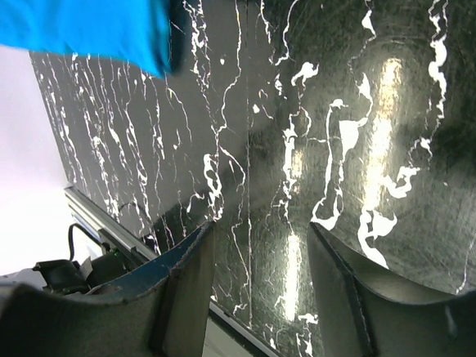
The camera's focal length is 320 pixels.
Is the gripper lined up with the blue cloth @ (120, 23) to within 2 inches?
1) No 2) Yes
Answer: 1) No
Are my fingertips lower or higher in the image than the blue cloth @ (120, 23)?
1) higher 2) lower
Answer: 2) lower
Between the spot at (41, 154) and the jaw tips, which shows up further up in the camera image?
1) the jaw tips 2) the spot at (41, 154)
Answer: 2) the spot at (41, 154)
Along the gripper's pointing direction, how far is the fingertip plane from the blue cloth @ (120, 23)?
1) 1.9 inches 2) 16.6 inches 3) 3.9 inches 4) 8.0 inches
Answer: 4) 8.0 inches
